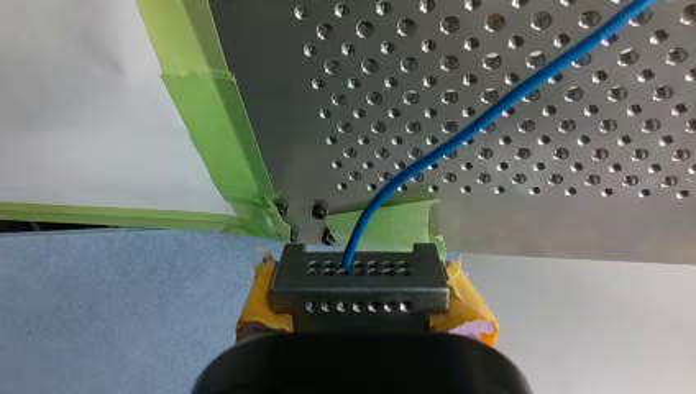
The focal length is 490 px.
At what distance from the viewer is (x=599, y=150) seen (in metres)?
0.281

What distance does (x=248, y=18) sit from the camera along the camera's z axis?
25.3 cm

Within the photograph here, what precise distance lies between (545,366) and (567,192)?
25.7cm

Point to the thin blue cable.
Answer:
(508, 100)

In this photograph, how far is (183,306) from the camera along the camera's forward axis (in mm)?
486

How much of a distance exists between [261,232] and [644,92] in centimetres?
27.4

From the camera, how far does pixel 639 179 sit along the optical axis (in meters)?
0.288

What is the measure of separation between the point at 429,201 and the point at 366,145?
6.1 cm

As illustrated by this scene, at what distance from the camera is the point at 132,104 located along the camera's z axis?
0.316 meters

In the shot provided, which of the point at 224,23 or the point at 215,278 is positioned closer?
the point at 224,23

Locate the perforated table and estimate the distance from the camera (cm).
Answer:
(575, 164), 29.2 cm

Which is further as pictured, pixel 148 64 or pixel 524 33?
pixel 148 64

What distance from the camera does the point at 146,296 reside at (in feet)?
1.567

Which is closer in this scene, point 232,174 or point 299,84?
point 299,84

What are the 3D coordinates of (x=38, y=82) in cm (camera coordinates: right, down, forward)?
(-20.1, -8.3, 32.0)

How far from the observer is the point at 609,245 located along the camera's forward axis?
0.335 metres

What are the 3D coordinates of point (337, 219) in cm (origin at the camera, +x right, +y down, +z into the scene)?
(-0.9, 0.6, 35.8)

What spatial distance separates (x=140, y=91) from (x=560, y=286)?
0.334m

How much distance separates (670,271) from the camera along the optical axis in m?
0.351
